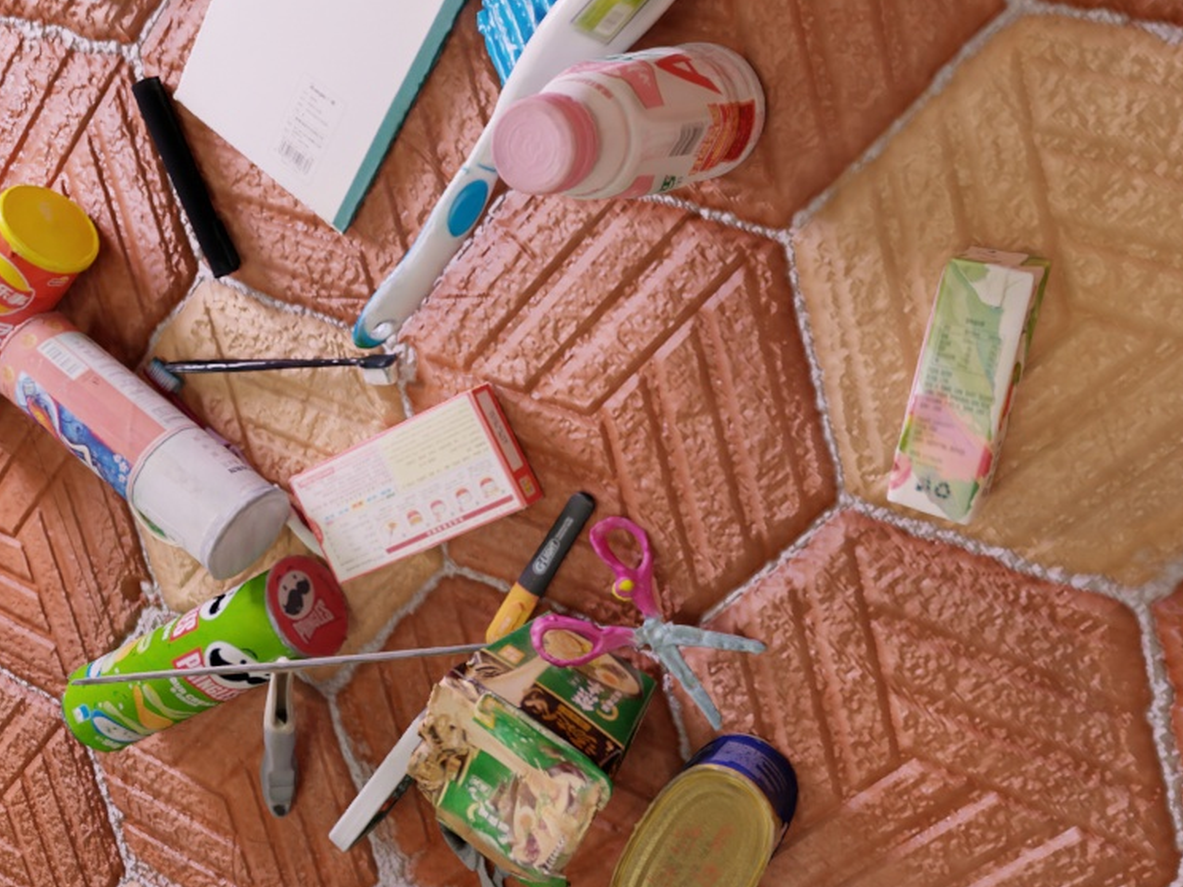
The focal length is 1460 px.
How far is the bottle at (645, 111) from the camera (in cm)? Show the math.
Opposite edges: (492, 156), (766, 99)
Physical size across the line of sight ≈ 12.8 cm
Size in pixels = √((766 - 492)² + (156 - 99)²) = 280 px
Distance from the camera = focal length × physical size / size in pixels = 1460 × 12.8 / 280 = 66.7 cm
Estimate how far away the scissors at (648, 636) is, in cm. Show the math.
Opposite edges: (539, 617), (717, 730)
Physical size across the line of sight ≈ 11.8 cm
Size in pixels = √((717 - 539)² + (730 - 617)²) = 211 px
Distance from the camera = focal length × physical size / size in pixels = 1460 × 11.8 / 211 = 81.6 cm
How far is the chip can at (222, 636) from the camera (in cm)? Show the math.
Opposite edges: (63, 716), (342, 591)
Physical size across the line of sight ≈ 21.1 cm
Size in pixels = √((342 - 63)² + (716 - 591)²) = 306 px
Distance from the camera = focal length × physical size / size in pixels = 1460 × 21.1 / 306 = 100.7 cm
